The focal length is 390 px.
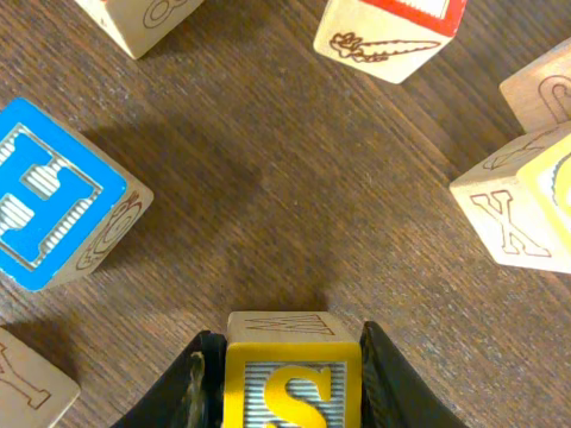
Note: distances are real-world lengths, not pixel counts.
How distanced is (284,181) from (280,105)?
0.92 inches

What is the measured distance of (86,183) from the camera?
0.080 metres

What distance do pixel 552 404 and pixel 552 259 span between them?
6.0 centimetres

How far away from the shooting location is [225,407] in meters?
0.067

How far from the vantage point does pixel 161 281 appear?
0.365 feet

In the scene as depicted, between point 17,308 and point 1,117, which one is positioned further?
point 17,308

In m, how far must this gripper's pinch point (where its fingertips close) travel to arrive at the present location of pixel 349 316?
0.032

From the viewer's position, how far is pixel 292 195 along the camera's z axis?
0.386 ft

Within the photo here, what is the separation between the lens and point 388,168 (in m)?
0.122

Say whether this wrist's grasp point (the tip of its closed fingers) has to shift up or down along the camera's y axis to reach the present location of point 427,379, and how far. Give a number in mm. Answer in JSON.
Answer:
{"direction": "down", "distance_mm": 18}

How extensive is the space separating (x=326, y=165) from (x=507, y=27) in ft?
0.260

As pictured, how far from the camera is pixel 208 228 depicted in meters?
0.114

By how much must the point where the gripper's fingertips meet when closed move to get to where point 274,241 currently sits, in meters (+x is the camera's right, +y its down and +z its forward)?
(-0.001, -0.026, 0.021)

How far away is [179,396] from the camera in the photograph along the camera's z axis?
0.063 m

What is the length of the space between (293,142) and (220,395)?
2.98 inches

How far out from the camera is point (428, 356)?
0.121 meters

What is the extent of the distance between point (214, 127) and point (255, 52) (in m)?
0.027

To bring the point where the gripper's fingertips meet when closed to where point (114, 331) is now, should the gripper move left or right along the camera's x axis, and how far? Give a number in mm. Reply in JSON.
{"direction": "left", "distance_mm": 46}

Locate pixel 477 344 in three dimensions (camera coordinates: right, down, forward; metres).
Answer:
(0.061, 0.042, 0.124)

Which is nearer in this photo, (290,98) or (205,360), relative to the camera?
(205,360)

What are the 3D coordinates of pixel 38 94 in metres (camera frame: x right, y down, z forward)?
(-0.071, -0.034, 0.109)

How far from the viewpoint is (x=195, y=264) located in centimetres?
11.3

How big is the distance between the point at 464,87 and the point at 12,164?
129 mm

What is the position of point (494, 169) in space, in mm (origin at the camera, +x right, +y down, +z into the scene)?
(59, -13, 110)

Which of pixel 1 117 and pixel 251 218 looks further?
pixel 251 218
